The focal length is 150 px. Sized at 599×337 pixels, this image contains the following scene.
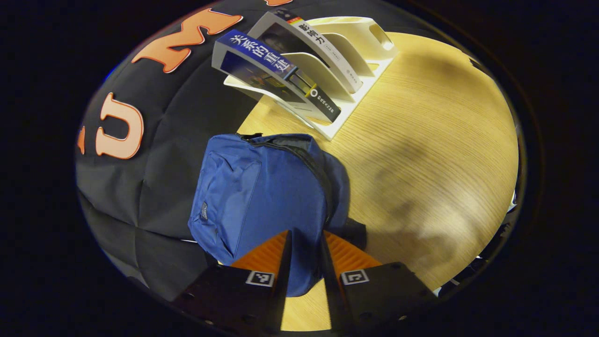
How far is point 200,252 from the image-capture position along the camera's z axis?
529 mm

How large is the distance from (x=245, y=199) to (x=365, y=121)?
26.0 cm

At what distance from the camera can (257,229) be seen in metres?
0.224

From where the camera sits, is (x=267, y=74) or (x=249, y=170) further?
(x=249, y=170)

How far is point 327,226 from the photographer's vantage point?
6.22 inches

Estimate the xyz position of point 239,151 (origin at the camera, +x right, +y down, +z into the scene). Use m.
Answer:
(-0.137, -0.050, 0.322)

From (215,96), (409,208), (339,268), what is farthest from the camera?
(215,96)

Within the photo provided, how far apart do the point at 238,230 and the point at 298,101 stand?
0.289m

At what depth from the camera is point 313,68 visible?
173 mm

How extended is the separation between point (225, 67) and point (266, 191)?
0.272m

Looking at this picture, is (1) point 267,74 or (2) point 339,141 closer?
(1) point 267,74

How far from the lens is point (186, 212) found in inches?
22.86

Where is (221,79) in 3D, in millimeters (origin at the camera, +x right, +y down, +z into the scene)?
(-286, -380, 399)

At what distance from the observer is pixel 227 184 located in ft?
0.999

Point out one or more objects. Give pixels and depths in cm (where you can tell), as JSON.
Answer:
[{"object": "wooden table", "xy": [421, 140], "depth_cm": 14.4}, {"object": "blue schoolbag", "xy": [262, 197], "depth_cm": 24.2}, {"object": "white bookshelf", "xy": [365, 42]}]

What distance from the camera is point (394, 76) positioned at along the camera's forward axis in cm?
18.7

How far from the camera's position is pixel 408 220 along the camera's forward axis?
0.430 ft

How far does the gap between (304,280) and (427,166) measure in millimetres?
215
